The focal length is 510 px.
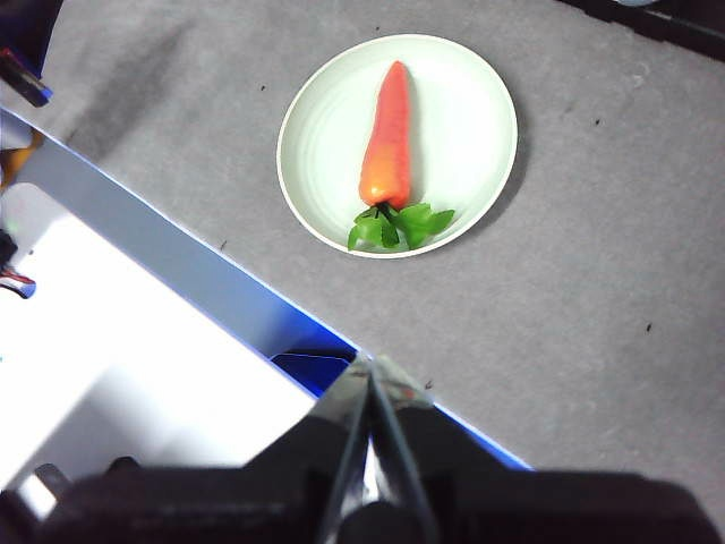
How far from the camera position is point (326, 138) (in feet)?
1.483

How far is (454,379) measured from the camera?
1.255 feet

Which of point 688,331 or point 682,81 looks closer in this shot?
point 688,331

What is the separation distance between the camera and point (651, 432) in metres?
0.345

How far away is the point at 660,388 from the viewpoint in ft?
1.150

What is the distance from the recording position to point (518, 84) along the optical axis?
1.417ft

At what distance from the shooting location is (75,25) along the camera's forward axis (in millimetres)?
568

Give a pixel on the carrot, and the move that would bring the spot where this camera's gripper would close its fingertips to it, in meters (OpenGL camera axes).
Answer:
[387, 136], offset (0.013, 0.133, -0.276)

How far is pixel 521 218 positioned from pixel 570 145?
0.232 ft

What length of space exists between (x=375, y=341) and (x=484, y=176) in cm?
15.8

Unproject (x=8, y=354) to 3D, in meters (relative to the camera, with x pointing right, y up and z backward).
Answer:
(-0.342, -0.079, -0.482)

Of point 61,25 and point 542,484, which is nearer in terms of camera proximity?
point 542,484

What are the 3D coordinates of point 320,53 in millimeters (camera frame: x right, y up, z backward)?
(-49, 206, -487)

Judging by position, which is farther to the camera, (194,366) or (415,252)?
(194,366)

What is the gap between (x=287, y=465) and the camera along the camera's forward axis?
0.078 metres

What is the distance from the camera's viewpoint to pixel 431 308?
0.400 metres

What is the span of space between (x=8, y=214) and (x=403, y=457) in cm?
61.6

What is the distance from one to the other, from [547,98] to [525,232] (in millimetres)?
118
